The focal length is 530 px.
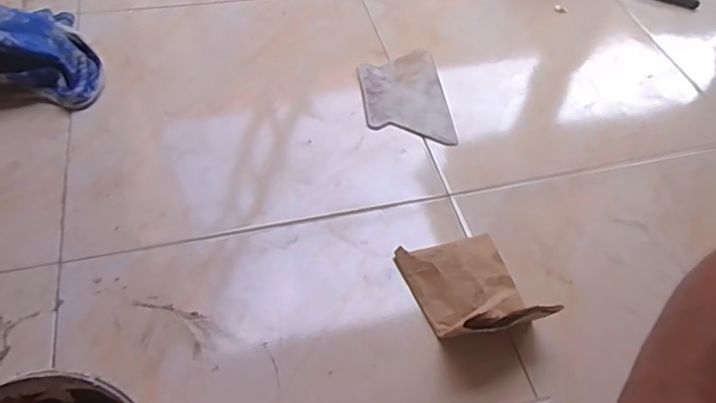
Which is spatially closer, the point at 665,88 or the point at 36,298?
the point at 36,298

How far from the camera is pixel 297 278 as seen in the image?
636 millimetres

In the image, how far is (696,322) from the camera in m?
0.266

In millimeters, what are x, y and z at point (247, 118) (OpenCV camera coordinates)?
(-162, -122, 773)

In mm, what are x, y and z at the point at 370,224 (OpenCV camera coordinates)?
(17, 29, 686)

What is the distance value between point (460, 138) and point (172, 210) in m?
0.416

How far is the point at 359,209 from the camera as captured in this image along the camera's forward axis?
2.294ft

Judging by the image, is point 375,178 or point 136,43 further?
point 136,43

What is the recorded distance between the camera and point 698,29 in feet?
3.196

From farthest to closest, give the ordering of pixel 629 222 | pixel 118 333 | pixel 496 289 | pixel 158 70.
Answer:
pixel 158 70 > pixel 629 222 > pixel 496 289 > pixel 118 333

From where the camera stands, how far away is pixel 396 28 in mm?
918

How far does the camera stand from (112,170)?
2.274 ft

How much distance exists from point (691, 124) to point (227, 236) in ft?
2.370

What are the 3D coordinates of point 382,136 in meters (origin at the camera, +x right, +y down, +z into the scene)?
(0.035, -0.095, 0.773)

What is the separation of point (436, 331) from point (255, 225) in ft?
0.852

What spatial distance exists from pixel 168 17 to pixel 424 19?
1.442 feet

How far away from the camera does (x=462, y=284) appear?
620 millimetres

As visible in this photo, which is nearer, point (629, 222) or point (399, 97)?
point (629, 222)

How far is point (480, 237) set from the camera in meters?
0.678

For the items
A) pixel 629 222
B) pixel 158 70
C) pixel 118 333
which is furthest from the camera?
pixel 158 70

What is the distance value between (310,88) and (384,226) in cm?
27.4

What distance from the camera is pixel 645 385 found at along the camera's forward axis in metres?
0.264

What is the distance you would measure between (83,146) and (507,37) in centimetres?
69.5
